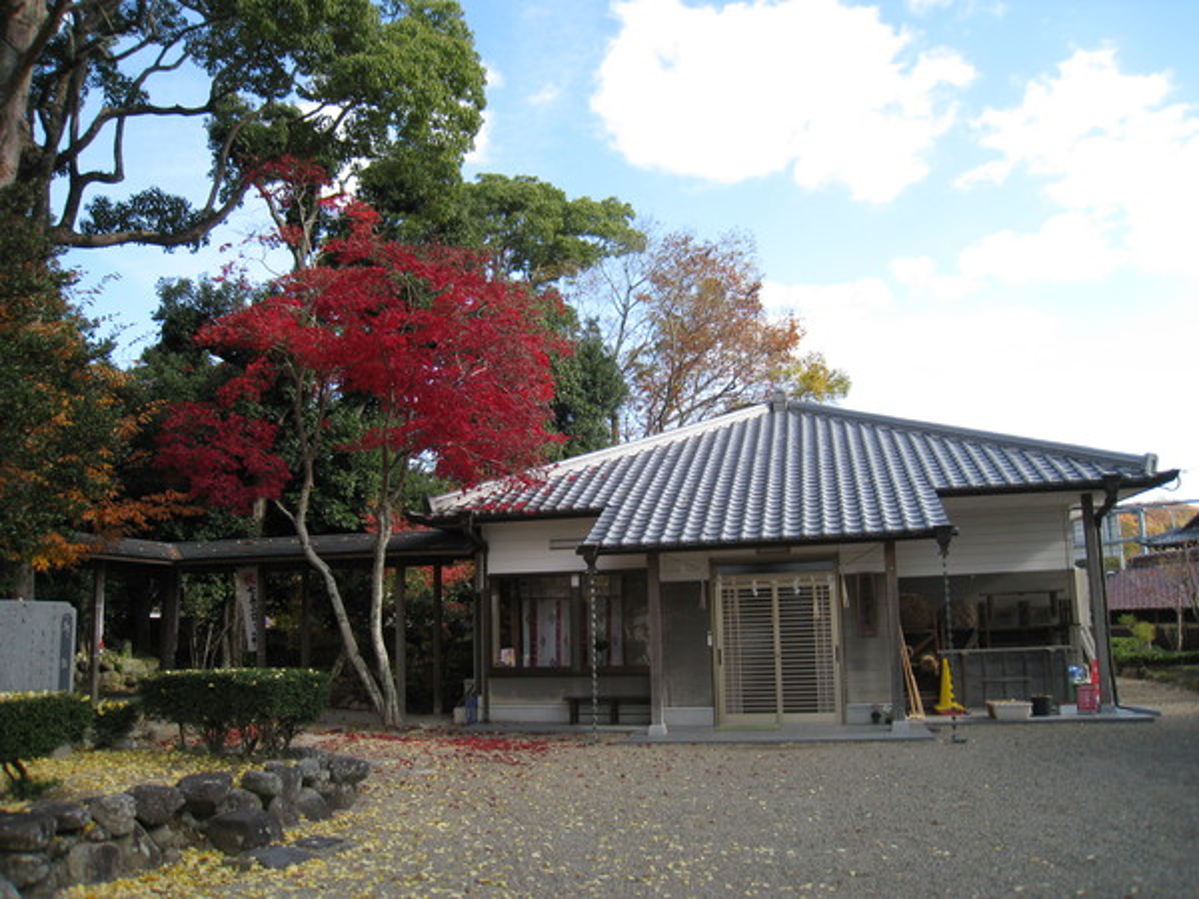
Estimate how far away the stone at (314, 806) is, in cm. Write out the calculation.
Endpoints: (298, 809), (334, 809)
Real size ≈ 28.0 cm
Size in the image = 334 - 298 = 36 px
Focal length ≈ 1030 px
Distance from the camera = focal length · real size / size in the image = 1030 · 28.0 / 36 = 801.1 cm
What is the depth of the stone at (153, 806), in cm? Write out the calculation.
Endpoints: (134, 806), (184, 806)
Real size ≈ 32.0 cm
Size in the image = 184 - 134 = 50 px
Distance from the camera = focal length · real size / size in the image = 1030 · 32.0 / 50 = 659.2 cm
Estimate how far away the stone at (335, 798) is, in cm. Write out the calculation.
Endpoints: (317, 791), (358, 794)
Real size ≈ 33.1 cm
Size in the image = √((358 - 317)² + (794 - 791)²) = 41 px
Distance from the camera = focal length · real size / size in the image = 1030 · 33.1 / 41 = 831.5 cm
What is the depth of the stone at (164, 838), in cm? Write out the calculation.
Endpoints: (150, 837), (183, 837)
Real size ≈ 21.5 cm
Size in the image = 183 - 150 = 33 px
Distance from the camera = focal length · real size / size in the image = 1030 · 21.5 / 33 = 671.1 cm
